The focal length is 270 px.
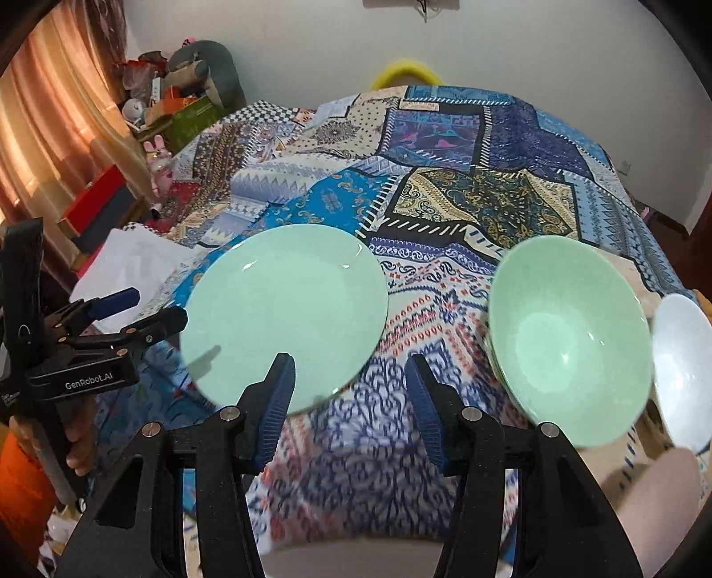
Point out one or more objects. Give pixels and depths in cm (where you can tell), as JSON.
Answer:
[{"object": "green bowl", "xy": [573, 343], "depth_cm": 15.2}, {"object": "white bowl", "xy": [682, 369]}, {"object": "pale green plate", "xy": [285, 311], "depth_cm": 22.2}, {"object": "patchwork cloth", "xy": [445, 186], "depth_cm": 27.8}]

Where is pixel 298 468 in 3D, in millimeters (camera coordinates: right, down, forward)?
(-31, 106, 143)

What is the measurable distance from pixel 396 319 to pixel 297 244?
0.12 metres

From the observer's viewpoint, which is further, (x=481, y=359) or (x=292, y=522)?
(x=481, y=359)

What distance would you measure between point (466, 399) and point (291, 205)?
259 millimetres

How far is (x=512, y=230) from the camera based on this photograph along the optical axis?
249 mm

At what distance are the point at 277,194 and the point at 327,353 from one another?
33.4 centimetres

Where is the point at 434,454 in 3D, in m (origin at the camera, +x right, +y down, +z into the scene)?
(0.026, 0.049, 0.071)

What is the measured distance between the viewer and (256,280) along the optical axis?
245 millimetres

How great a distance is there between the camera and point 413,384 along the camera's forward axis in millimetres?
106

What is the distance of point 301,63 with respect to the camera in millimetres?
980

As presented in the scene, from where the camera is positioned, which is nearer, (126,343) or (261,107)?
(126,343)

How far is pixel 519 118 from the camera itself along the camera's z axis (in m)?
0.36

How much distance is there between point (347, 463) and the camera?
13.6 cm

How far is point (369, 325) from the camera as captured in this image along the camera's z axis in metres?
0.19

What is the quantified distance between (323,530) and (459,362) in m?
0.13

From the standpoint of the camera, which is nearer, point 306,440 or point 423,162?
point 306,440

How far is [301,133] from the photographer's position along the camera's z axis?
0.58 meters
